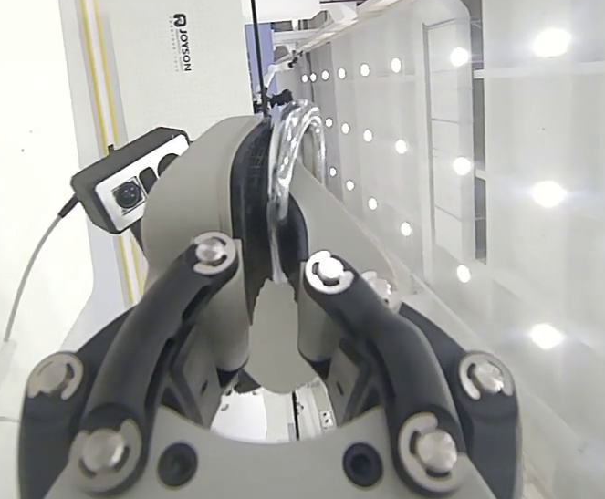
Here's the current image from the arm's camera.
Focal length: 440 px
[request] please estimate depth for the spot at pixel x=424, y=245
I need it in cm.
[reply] 1015.3 centimetres
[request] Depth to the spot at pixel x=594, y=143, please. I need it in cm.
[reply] 640.9 centimetres
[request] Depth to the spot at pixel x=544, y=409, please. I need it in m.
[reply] 8.854 metres
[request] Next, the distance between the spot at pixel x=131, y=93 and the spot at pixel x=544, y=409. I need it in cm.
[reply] 920.4 centimetres
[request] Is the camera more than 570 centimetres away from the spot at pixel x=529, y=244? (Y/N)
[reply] Y
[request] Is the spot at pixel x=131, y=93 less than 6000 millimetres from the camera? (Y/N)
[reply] Y
